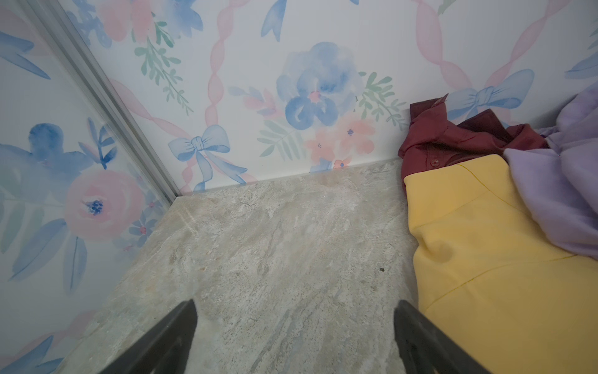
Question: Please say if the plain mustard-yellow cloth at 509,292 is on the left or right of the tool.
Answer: Right.

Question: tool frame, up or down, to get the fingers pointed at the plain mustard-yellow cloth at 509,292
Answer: Down.

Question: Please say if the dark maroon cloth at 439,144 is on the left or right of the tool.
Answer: Right.

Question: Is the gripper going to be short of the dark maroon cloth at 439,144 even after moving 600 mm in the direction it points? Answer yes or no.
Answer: No.

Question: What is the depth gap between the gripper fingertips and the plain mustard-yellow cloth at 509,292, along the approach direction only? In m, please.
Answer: About 0.048 m.

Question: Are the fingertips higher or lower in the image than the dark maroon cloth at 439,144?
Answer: Lower.

